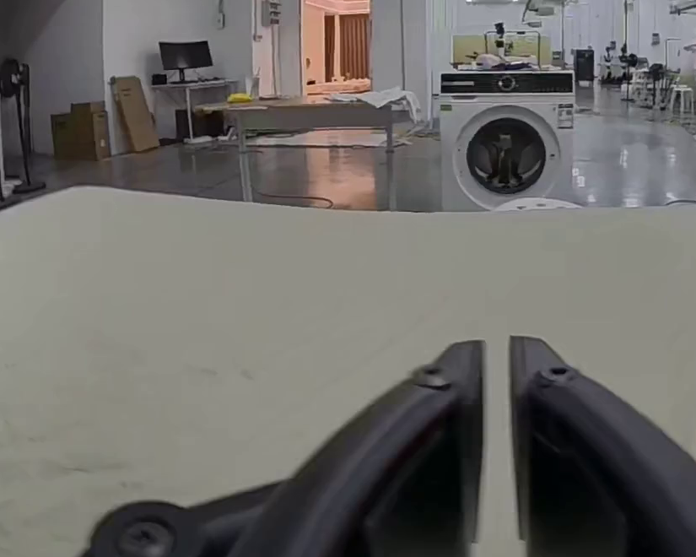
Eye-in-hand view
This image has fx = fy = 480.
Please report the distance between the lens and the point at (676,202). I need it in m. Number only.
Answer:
2.47
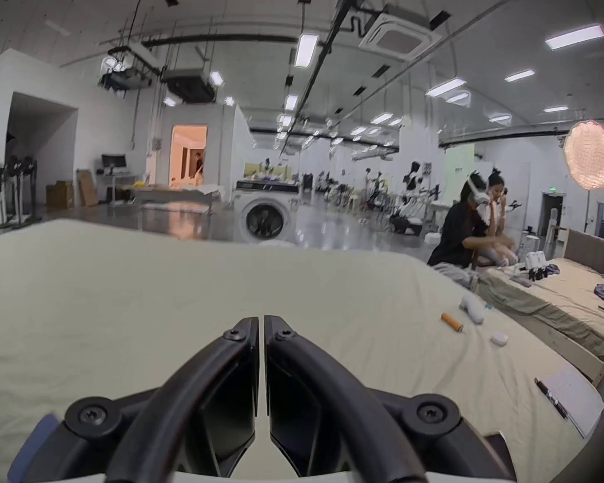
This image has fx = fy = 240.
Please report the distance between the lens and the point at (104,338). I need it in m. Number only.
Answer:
0.31
